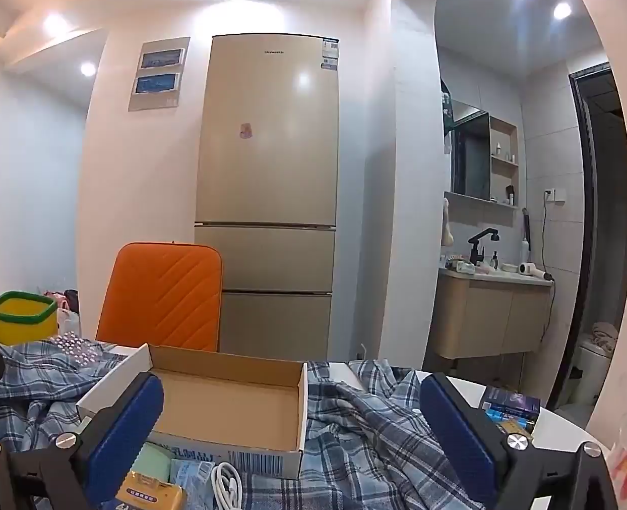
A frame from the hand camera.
(1) How far is the surface at [193, 417] to the surface at [211, 167]?
Solution: A string stretched from the surface at [193, 417] to the surface at [211, 167] would measure 93.4cm.
(2) Please tell me the depth of the surface at [118, 48] as seen from the camera.
Solution: From where the picture was taken, the surface at [118, 48] is about 136.5cm away.
(3) Can you tell how much farther the camera is from the surface at [167, 213] than from the surface at [285, 331]?
Solution: From the viewpoint, the surface at [167, 213] is farther than the surface at [285, 331] by approximately 38.3cm.
(4) If I'm looking through this camera, how far away is the surface at [211, 167]?
Solution: In this image, the depth of the surface at [211, 167] is roughly 105.1cm.
(5) checking depth order, the surface at [248, 274] or the surface at [193, 417] nearer the camera?
Solution: Between the surface at [248, 274] and the surface at [193, 417], the one closer to the camera is the surface at [193, 417].
(6) depth of the surface at [130, 257]
Solution: The camera is separated from the surface at [130, 257] by 71.2cm.
(7) Quick check: how far is the surface at [167, 213] from the surface at [118, 48]?
Solution: In the real scene, the surface at [167, 213] and the surface at [118, 48] are separated by 123.1cm, point to point.
